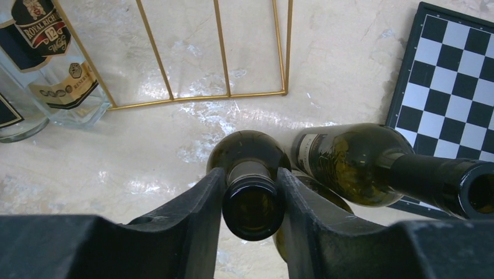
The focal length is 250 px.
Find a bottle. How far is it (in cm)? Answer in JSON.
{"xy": [359, 157], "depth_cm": 19.7}
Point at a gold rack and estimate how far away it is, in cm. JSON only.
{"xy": [143, 104], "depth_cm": 38.4}
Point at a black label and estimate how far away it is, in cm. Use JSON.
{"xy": [11, 117], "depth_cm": 30.9}
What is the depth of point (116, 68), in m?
0.39
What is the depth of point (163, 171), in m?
0.40
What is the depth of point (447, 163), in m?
0.13
